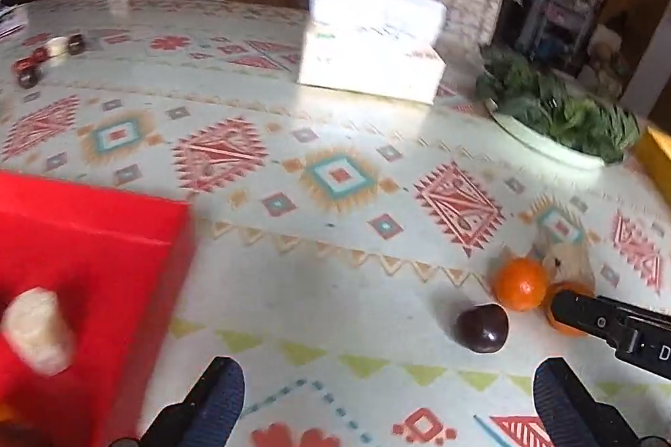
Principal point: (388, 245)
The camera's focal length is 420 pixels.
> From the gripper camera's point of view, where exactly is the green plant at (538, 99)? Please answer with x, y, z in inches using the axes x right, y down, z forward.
(6.2, -6.2, 15.8)
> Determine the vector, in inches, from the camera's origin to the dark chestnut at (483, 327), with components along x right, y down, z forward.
(1.9, 1.6, 8.1)
